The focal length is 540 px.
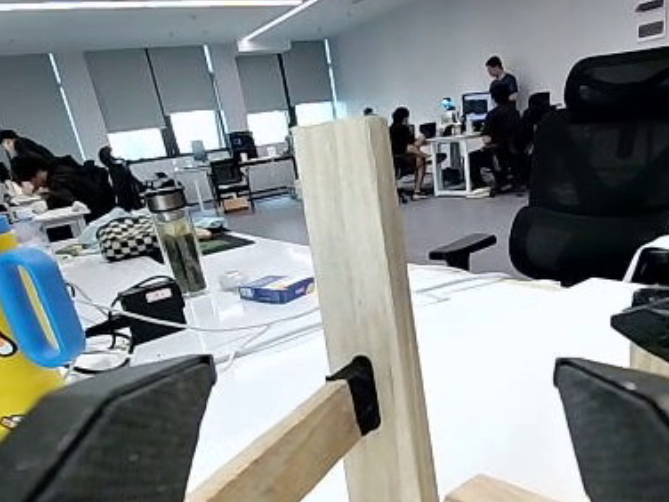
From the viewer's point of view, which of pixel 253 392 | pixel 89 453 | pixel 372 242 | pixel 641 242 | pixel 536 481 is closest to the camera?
pixel 89 453

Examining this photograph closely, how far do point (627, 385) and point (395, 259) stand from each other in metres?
0.142

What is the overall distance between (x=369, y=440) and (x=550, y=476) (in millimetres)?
189

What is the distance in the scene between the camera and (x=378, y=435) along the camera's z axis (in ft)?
0.689

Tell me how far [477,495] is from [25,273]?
0.385 metres

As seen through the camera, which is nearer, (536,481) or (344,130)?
(344,130)

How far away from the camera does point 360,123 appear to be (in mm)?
213

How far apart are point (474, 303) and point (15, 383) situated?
508 millimetres

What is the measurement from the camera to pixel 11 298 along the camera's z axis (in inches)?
18.04

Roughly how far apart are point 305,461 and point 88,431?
0.400 ft

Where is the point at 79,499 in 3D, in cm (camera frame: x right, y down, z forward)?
(-2.8, 2.8, 5.9)

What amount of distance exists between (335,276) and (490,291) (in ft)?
1.821

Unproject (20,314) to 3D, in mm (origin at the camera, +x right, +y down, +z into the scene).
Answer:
(-256, 54, 461)

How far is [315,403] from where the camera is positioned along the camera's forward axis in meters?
0.187

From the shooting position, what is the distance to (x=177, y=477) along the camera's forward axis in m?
0.081

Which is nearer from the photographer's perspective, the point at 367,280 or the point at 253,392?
the point at 367,280

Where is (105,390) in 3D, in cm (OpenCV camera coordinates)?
(-3.0, 1.9, 7.2)

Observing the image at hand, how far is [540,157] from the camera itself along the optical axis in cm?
163.7

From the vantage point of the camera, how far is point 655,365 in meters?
0.229

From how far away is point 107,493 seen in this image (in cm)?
6.4

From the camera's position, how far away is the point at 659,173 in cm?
135.5

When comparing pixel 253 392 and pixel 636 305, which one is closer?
pixel 636 305

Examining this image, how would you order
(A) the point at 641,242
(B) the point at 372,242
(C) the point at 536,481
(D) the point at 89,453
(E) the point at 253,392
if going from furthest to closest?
(A) the point at 641,242
(E) the point at 253,392
(C) the point at 536,481
(B) the point at 372,242
(D) the point at 89,453
